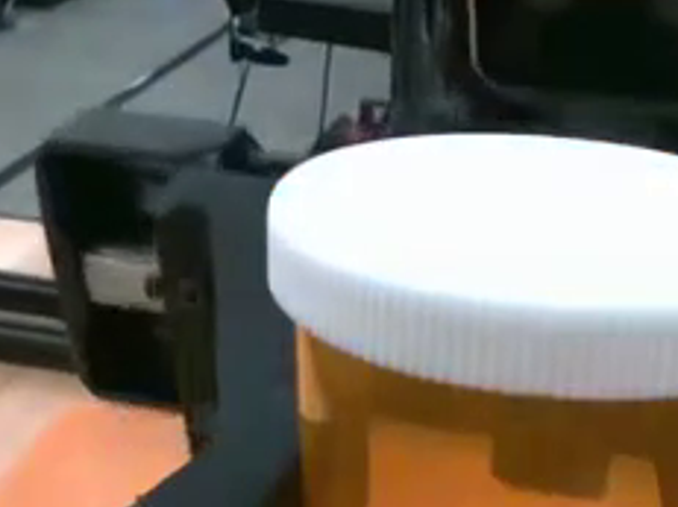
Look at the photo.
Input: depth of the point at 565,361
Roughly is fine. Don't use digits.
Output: six centimetres
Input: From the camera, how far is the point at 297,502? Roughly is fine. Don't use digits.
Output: eight centimetres
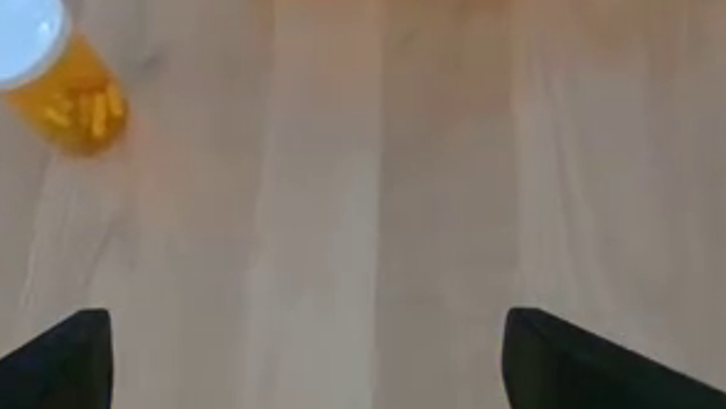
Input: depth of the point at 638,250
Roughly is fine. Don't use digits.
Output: twenty-seven centimetres
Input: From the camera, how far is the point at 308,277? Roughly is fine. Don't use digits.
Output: twenty-eight centimetres
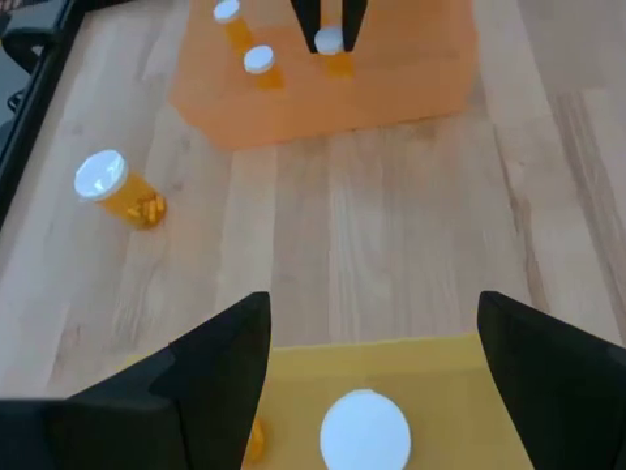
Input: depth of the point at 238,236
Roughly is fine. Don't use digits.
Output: thirty-six centimetres
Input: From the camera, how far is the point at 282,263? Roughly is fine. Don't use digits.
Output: thirty-four centimetres
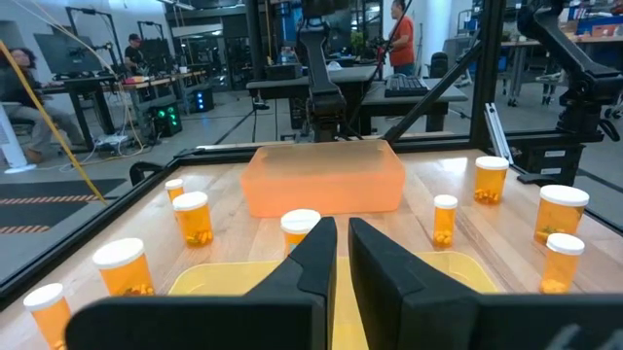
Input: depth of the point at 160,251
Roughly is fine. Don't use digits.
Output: forty-two centimetres
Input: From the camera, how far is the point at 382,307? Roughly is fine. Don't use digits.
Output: seven centimetres
